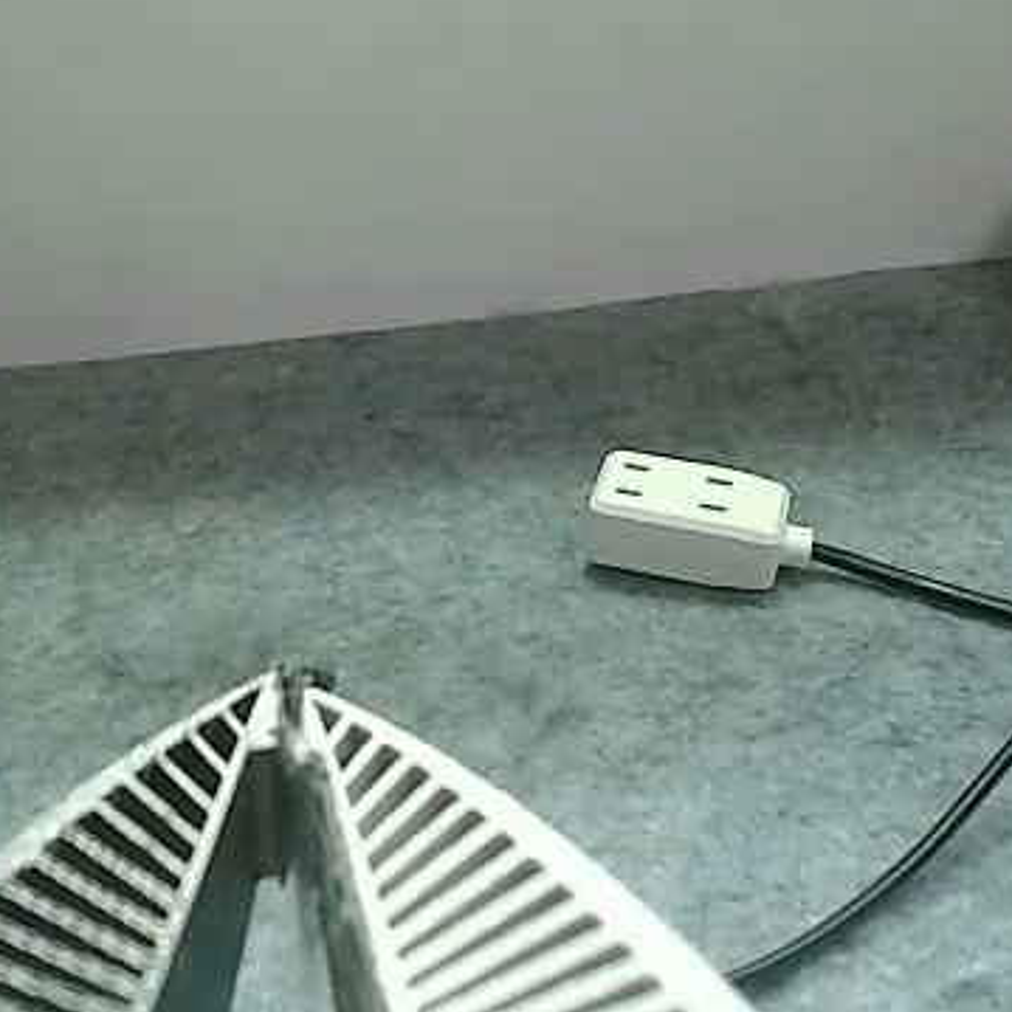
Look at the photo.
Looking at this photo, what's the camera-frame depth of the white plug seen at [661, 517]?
The camera is 32.5 cm from the white plug seen at [661, 517].

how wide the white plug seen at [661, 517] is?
About 3.2 cm.

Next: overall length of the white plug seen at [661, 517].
5.7 cm end to end.

